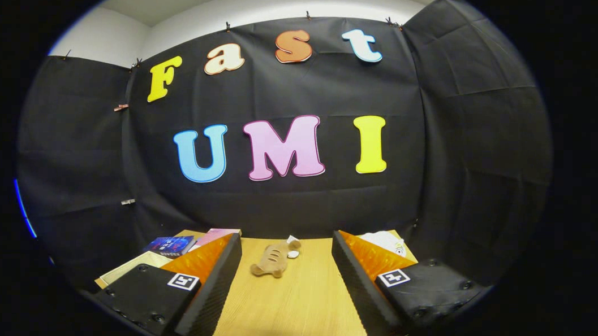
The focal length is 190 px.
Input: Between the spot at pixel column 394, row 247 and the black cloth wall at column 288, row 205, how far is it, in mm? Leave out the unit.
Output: 552
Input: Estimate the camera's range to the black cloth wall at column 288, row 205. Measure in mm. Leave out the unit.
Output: 902
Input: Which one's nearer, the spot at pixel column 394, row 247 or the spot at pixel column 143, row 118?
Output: spot at pixel column 394, row 247
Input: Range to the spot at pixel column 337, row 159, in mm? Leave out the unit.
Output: 875
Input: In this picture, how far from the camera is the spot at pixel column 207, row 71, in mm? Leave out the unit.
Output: 856
